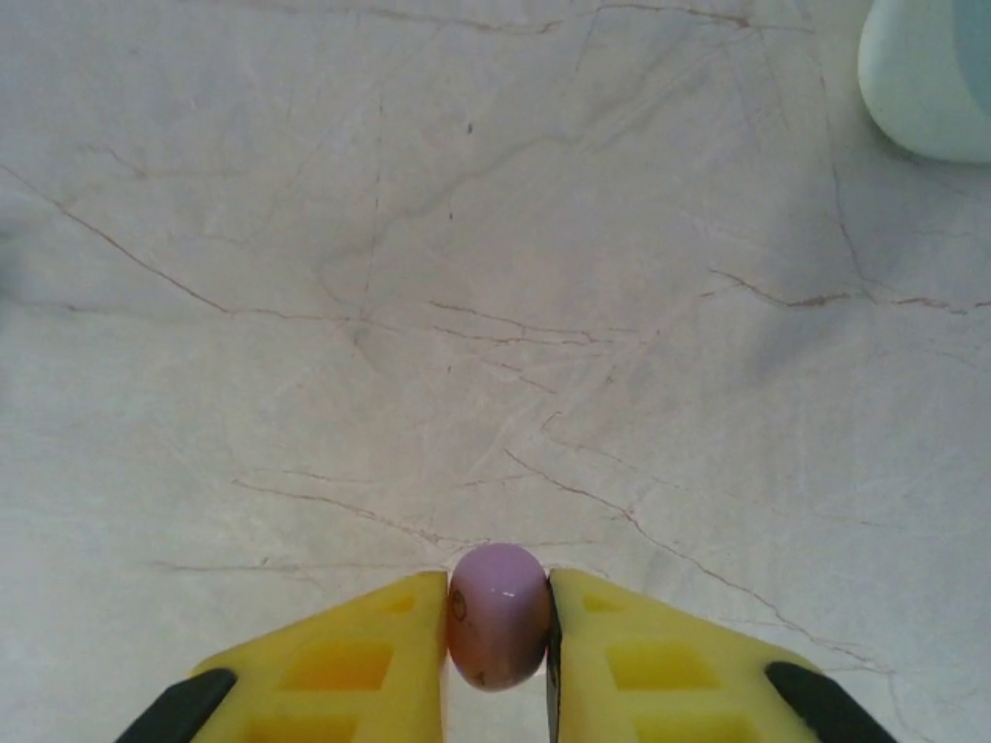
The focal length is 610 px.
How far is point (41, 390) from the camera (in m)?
0.10
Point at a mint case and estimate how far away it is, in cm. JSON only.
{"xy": [937, 70], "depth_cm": 9.4}
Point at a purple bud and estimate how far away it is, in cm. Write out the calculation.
Pixel: (496, 609)
Edges: (500, 544), (500, 691)
Apparent size = 691 - 544 = 147 px
Actual size: about 1.9 cm
Distance = focal length * actual size / apparent size = 610 * 1.9 / 147 = 7.9 cm
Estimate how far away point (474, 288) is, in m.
0.11
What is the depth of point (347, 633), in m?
0.07
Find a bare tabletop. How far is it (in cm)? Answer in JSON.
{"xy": [466, 279], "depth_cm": 11.1}
